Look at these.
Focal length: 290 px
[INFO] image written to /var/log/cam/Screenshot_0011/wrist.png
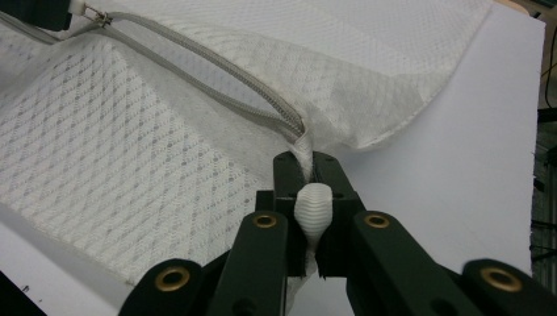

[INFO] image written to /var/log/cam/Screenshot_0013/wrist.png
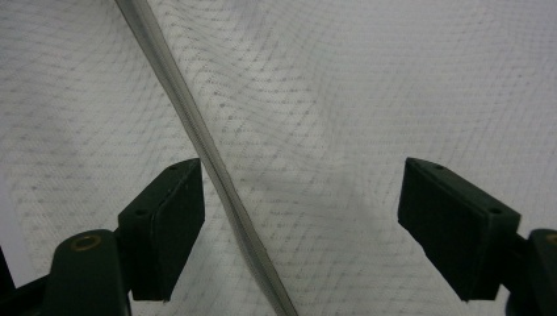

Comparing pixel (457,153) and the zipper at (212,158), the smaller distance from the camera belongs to the zipper at (212,158).
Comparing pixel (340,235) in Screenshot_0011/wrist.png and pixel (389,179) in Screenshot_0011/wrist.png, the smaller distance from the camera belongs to pixel (340,235) in Screenshot_0011/wrist.png.
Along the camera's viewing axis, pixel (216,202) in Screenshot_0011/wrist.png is 12.7 cm out.
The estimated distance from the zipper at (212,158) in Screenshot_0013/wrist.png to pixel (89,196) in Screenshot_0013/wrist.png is 5.8 cm.
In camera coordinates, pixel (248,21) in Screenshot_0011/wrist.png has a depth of 25.1 cm.
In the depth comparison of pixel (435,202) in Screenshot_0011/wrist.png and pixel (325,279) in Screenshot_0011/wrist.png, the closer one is pixel (325,279) in Screenshot_0011/wrist.png.
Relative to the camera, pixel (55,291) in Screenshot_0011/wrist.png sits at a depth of 11.8 cm.
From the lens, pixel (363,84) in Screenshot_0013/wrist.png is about 16.7 cm away.
